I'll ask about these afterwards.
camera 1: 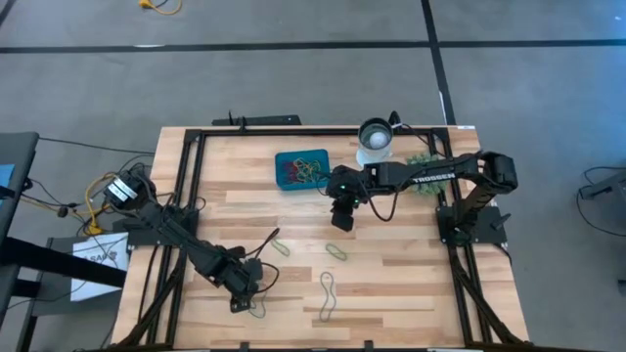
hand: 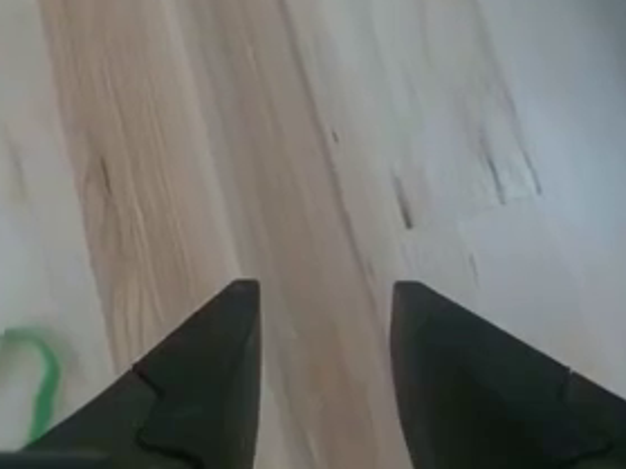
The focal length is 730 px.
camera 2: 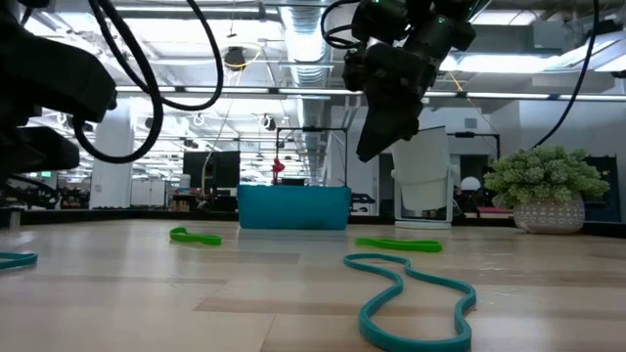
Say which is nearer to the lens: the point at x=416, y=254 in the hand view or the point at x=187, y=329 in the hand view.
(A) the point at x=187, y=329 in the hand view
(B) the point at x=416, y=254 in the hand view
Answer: A
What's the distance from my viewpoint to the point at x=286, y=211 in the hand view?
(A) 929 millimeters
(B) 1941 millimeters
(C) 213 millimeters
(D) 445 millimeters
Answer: C
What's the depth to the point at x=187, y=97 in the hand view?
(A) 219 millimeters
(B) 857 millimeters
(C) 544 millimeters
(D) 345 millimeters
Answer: A
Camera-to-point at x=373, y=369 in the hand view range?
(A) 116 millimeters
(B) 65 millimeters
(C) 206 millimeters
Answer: C
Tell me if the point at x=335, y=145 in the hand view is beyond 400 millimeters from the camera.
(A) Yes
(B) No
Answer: B
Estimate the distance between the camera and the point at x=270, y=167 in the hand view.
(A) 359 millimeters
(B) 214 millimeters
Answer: B
